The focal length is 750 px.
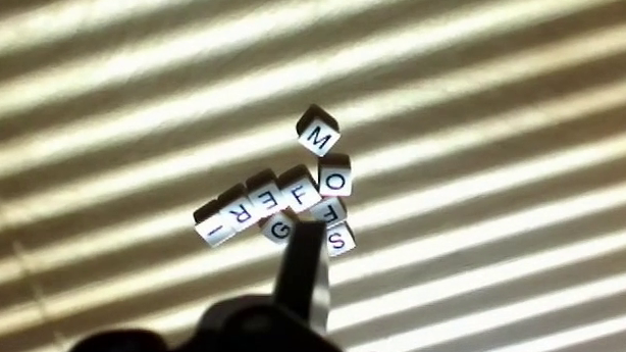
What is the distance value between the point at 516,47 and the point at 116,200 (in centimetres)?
25.4

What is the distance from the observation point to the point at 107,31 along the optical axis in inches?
16.53

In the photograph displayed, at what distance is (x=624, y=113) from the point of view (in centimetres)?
43.8

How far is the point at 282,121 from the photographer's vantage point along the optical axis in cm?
44.2

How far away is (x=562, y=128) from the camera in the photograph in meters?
0.44

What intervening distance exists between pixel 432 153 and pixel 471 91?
4.5 centimetres

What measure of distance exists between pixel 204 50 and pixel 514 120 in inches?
7.32

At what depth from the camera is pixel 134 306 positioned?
0.50 meters

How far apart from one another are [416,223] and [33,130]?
0.764 ft

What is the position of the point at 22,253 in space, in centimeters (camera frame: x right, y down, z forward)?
(-17.5, 4.7, 48.0)

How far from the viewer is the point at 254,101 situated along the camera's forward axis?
17.18 inches

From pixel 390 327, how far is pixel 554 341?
0.383ft

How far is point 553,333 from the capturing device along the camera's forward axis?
1.672 feet

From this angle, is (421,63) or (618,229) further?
(618,229)

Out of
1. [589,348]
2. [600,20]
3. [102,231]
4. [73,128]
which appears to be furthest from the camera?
[589,348]

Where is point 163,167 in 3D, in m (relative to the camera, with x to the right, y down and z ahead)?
(-0.087, -0.005, 0.455)

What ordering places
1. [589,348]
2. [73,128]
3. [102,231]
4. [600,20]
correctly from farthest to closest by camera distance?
[589,348] > [102,231] > [73,128] > [600,20]

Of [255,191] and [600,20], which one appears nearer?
[600,20]

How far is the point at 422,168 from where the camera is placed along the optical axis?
1.492ft

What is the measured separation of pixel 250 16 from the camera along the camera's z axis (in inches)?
16.34

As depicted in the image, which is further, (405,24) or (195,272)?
(195,272)

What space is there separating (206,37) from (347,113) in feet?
0.30

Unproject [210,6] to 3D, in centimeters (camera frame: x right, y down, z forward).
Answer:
(-5.5, -9.3, 41.3)
